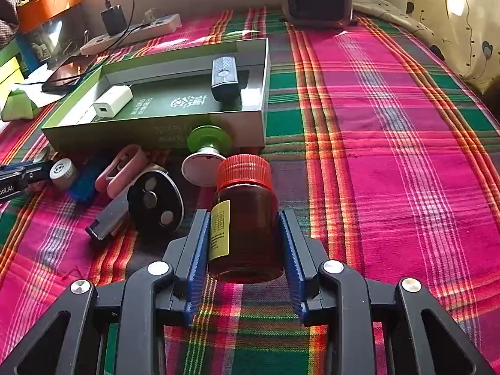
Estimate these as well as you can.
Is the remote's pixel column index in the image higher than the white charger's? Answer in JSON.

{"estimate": "yes"}

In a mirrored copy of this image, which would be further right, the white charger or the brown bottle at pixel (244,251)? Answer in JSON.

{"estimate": "the white charger"}

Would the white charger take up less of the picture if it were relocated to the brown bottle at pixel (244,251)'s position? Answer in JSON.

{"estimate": "no"}

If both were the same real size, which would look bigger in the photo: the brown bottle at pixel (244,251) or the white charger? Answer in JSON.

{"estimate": "the brown bottle"}

